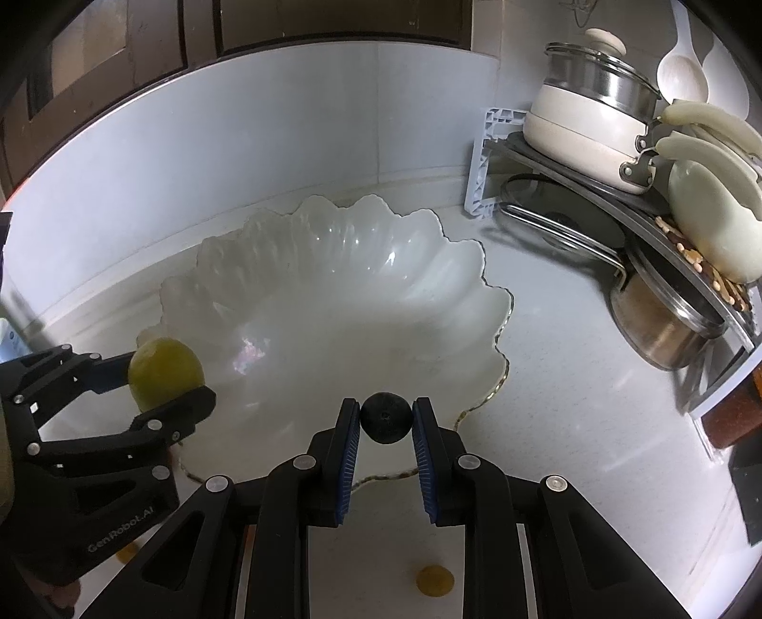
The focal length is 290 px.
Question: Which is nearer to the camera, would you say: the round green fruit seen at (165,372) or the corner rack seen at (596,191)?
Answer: The round green fruit

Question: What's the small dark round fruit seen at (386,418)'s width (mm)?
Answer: Approx. 21 mm

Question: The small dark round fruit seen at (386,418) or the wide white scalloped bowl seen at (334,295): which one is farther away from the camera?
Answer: The wide white scalloped bowl

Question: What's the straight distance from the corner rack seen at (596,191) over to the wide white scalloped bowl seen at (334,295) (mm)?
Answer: Approx. 281 mm

